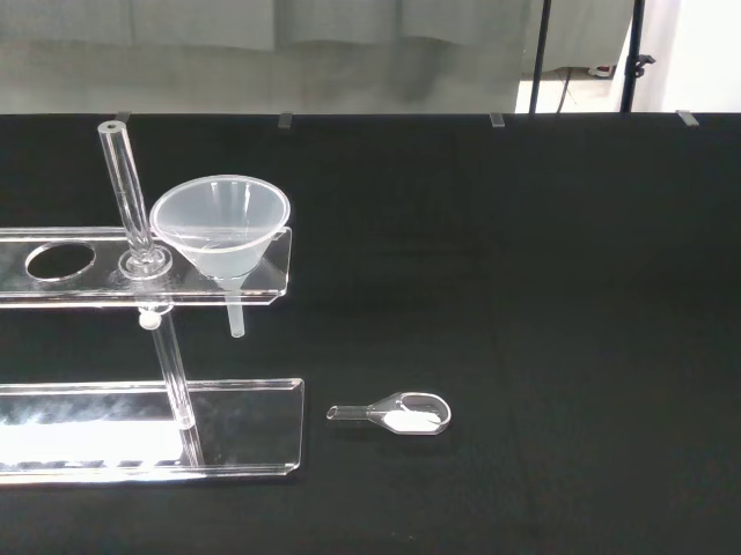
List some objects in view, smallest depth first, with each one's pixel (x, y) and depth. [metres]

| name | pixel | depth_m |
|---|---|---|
| clear acrylic funnel stand | [225, 241] | 0.502 |
| clear plastic funnel | [225, 226] | 0.506 |
| clear plastic scoop | [402, 413] | 0.611 |
| gray curtain | [195, 56] | 1.285 |
| black metal pole | [633, 54] | 1.289 |

